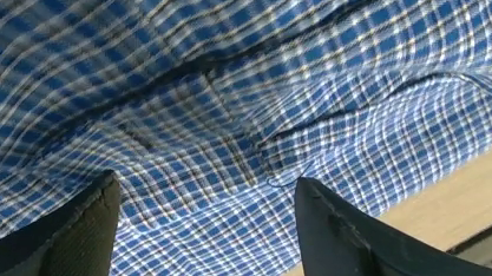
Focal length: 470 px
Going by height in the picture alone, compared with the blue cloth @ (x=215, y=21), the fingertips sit lower.
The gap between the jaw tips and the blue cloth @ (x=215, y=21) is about 60 mm.
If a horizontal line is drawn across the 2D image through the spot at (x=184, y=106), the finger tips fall below it.
